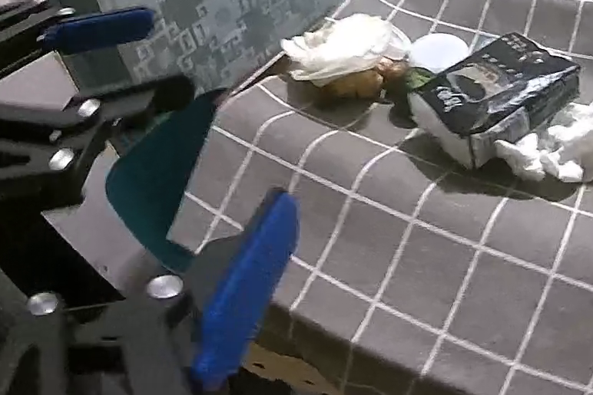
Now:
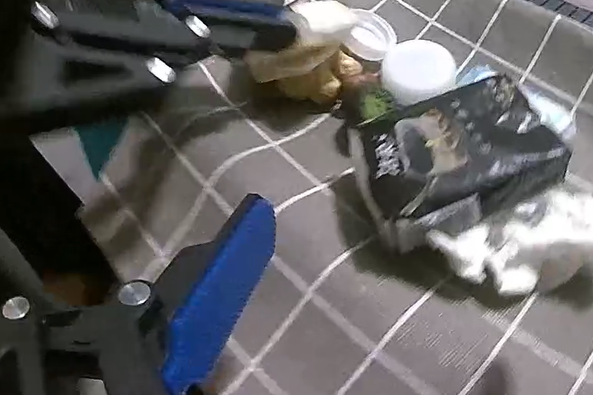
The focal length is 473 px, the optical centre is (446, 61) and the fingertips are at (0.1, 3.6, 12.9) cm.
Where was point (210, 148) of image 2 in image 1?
[290, 141]
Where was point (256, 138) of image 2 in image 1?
[325, 127]
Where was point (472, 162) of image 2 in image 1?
[513, 86]
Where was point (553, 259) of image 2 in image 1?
[589, 151]
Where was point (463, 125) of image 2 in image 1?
[497, 66]
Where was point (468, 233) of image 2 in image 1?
[524, 140]
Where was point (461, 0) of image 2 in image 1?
out of view
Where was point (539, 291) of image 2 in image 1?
[585, 183]
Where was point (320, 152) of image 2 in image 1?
[381, 128]
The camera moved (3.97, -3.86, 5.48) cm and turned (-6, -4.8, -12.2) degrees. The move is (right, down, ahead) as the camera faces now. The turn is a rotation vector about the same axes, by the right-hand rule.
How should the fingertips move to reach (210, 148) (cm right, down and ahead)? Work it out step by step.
Same point in image 1: (290, 141)
Lens distortion: too large to triangulate
Depth by eye ≈ 18.8 cm
Right of the camera ≈ -10.5 cm
Down from the camera ≈ 3.8 cm
From the fingertips = (right, down, depth) - fingertips = (-10.5, 3.8, 18.8) - (0.1, 3.6, 12.9) = (-10.6, 0.2, 5.9) cm
Is that point where the fingertips would close? no
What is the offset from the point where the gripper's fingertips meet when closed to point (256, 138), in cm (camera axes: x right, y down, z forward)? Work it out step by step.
Same point in image 1: (325, 127)
Lens distortion: too large to triangulate
Depth by eye ≈ 20.3 cm
Right of the camera ≈ -8.8 cm
Down from the camera ≈ 3.5 cm
From the fingertips = (right, down, depth) - fingertips = (-8.8, 3.5, 20.3) - (0.1, 3.6, 12.9) = (-8.9, -0.1, 7.4) cm
Is that point where the fingertips would close? no
